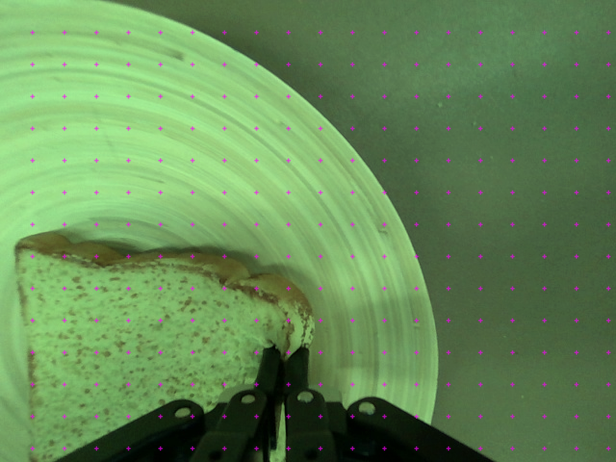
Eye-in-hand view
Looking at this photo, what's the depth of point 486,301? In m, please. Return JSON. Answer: {"value_m": 0.192}
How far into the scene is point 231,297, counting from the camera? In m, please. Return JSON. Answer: {"value_m": 0.156}
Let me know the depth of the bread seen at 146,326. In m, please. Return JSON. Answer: {"value_m": 0.162}
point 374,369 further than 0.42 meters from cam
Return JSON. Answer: {"value": false}
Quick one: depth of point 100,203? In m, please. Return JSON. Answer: {"value_m": 0.171}
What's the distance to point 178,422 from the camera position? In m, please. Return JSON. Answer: {"value_m": 0.104}
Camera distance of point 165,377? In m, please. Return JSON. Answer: {"value_m": 0.167}
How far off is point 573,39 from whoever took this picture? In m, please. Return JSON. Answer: {"value_m": 0.166}
